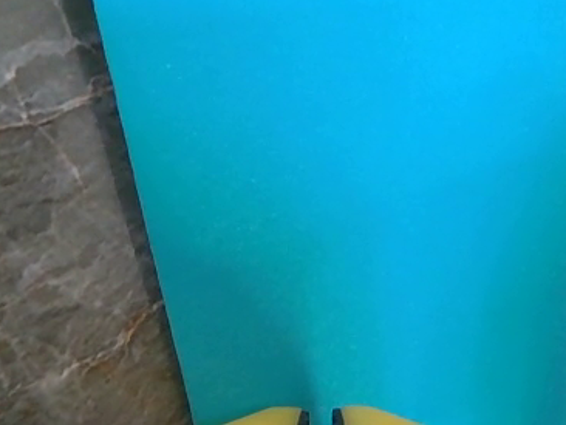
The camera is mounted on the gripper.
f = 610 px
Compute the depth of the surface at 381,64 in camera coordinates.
96 mm

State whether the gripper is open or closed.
Slightly open

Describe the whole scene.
A smooth, bright blue sheet-like item fills most of the view, lying on a grey-brown surface with marble-like veins. Two yellow gripper fingertips with dark ends show at the bottom edge.

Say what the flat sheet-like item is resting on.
A stone-patterned surface

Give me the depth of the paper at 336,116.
93 mm

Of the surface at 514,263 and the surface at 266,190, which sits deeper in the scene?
The surface at 514,263

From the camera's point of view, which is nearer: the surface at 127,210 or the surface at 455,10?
The surface at 127,210

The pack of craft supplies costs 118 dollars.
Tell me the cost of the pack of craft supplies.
The pack of craft supplies costs 118 dollars.

